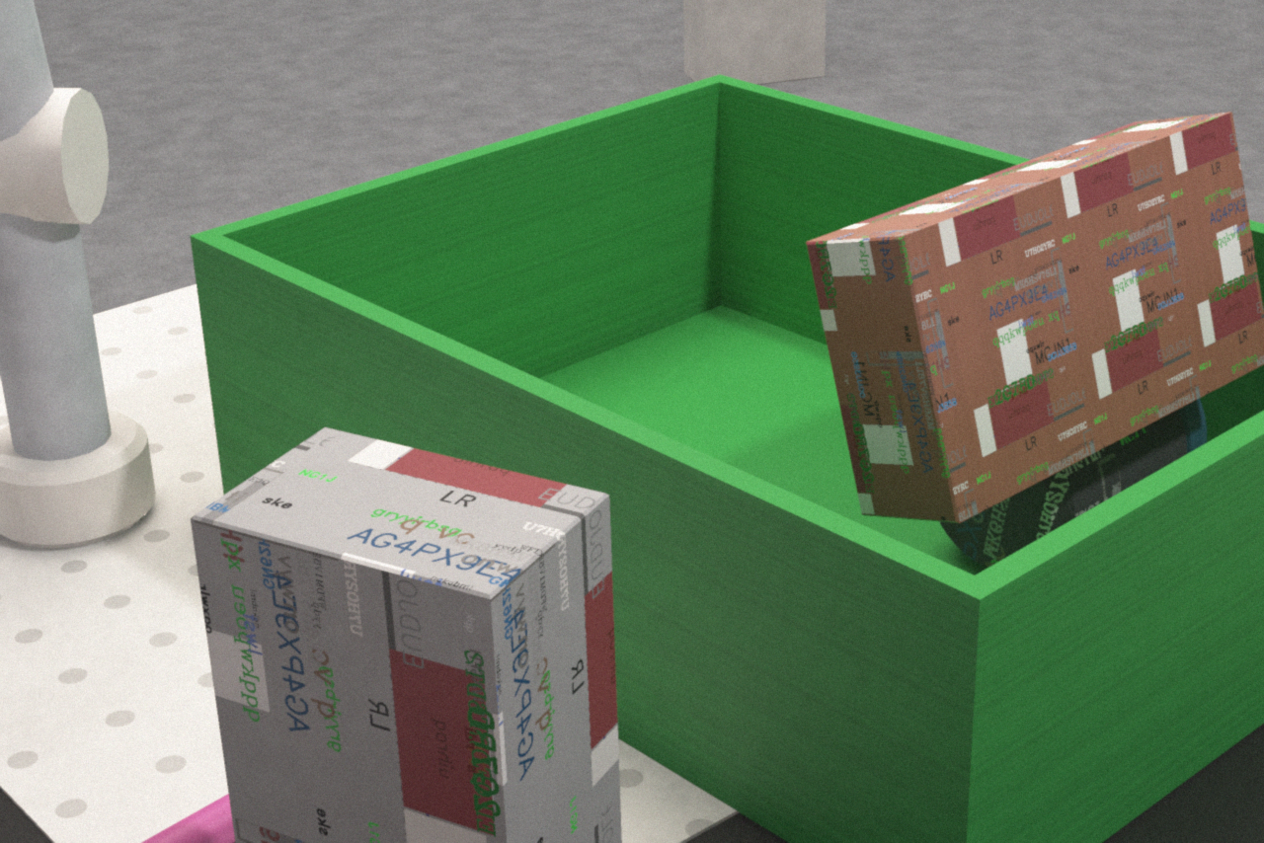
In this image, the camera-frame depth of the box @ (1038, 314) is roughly 69 centimetres.
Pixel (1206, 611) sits 65 centimetres from the camera.
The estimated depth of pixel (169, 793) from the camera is 69 centimetres.
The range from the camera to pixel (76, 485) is 83 centimetres.
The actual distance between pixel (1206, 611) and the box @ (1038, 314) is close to 11 centimetres.
